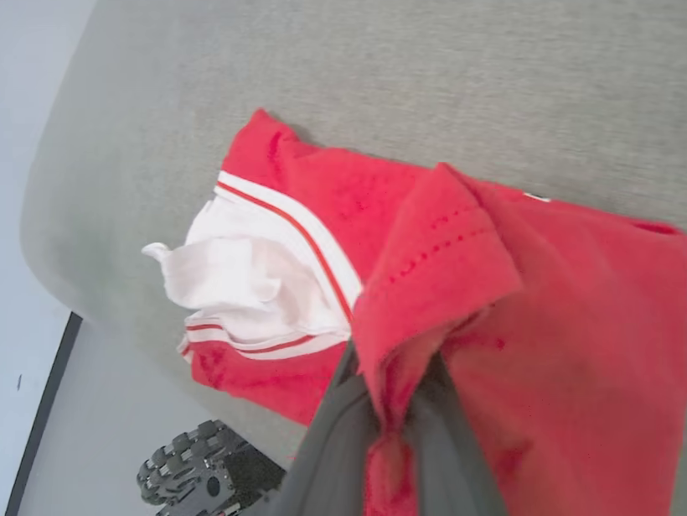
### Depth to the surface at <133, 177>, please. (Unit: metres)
0.379 m.

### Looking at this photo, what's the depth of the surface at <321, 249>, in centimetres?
22.4 cm.

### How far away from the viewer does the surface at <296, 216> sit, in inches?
9.2 in.

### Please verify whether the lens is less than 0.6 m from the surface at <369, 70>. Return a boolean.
True

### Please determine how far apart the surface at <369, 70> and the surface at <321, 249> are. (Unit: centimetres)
11.6 cm.

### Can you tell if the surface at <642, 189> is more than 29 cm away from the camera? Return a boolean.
False

